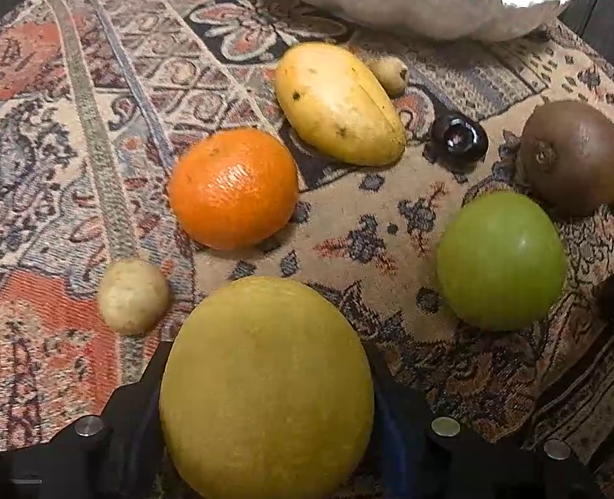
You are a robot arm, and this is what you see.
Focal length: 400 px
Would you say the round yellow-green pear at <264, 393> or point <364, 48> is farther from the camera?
point <364, 48>
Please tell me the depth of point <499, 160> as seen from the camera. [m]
0.190 m
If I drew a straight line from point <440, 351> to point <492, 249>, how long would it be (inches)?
1.7 in
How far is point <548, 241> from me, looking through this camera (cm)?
11.4 cm
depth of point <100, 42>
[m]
0.229 m
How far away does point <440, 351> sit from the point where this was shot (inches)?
5.3 in
